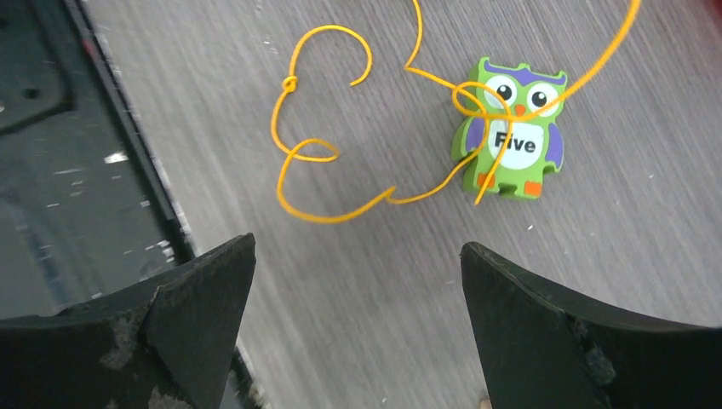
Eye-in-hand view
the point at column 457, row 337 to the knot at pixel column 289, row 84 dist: 16.7 cm
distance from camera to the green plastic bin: no green plastic bin in this image
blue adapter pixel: not visible
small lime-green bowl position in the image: no small lime-green bowl in this image
